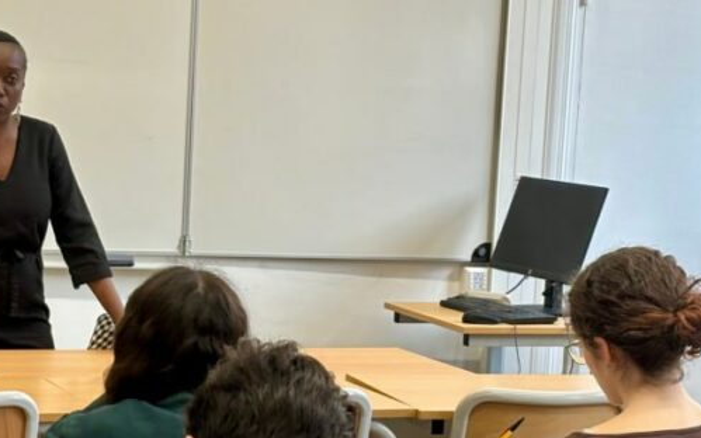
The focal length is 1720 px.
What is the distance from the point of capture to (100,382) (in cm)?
385

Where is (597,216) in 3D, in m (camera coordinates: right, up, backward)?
(0.79, 0.01, -5.58)

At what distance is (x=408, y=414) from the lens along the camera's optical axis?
148 inches

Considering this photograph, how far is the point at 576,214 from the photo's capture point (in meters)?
5.67

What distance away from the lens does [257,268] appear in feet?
19.3

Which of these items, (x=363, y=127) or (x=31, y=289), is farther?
(x=363, y=127)

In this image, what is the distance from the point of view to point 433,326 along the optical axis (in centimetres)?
619

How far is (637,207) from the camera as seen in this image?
6.37 m

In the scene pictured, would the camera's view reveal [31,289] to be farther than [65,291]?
No

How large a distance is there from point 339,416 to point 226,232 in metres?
3.99

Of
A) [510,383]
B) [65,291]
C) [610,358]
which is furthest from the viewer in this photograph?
[65,291]

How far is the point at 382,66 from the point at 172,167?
831 millimetres

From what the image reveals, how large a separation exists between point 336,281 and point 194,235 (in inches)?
21.7

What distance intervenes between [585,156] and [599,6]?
54 centimetres

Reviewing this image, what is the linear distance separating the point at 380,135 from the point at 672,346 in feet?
11.4

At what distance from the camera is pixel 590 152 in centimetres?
629

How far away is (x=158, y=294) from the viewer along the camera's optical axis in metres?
2.48

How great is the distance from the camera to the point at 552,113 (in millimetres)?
6197

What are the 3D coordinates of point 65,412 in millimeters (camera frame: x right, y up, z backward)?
(-583, -395, -3495)

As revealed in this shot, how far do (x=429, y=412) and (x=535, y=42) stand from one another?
2668 mm

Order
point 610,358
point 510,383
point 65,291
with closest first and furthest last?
point 610,358 < point 510,383 < point 65,291

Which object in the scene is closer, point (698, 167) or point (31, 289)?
point (31, 289)

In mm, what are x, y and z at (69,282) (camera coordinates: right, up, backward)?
(-924, -209, -5635)
